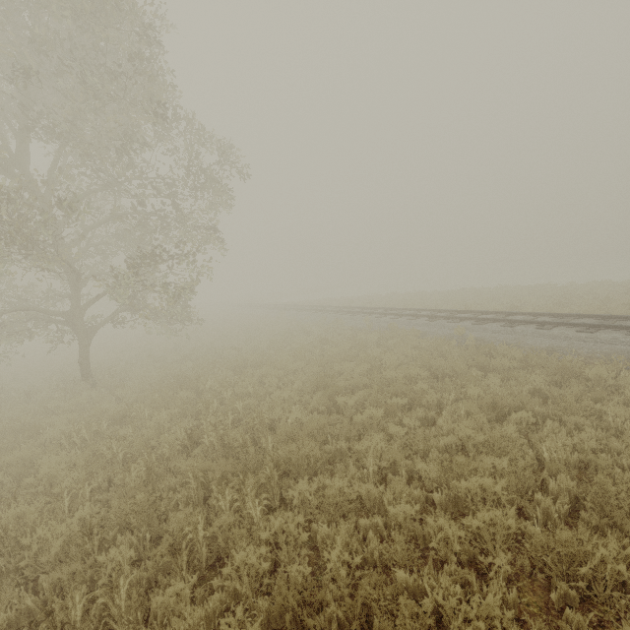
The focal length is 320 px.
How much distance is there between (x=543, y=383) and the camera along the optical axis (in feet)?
26.4

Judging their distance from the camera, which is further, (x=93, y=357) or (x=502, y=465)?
(x=93, y=357)

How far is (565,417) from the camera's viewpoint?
243 inches

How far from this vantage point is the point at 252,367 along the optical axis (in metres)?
13.6

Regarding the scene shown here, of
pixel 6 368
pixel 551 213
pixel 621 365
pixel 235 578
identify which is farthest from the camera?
pixel 551 213

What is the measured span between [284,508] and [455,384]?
5.72 m

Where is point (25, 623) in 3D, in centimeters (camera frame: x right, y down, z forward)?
(-358, 381, 389)

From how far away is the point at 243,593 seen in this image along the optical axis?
3.73m

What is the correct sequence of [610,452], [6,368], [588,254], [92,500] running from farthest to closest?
[588,254] > [6,368] > [92,500] > [610,452]

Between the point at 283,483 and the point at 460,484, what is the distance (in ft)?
9.37

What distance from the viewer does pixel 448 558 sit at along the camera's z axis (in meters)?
3.93

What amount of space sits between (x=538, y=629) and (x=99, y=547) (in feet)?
17.6

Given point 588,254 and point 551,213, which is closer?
point 588,254

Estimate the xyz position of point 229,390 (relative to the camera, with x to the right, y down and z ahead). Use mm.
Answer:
(-2612, 2310, 9664)

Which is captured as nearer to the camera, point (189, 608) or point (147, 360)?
point (189, 608)

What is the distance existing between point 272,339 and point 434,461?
12.7 m

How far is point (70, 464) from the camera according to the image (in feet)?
22.6

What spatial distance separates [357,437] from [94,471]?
17.7 feet

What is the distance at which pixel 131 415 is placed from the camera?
8.77 meters

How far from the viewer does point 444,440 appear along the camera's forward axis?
6043mm

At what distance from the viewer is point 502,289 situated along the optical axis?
2503 cm
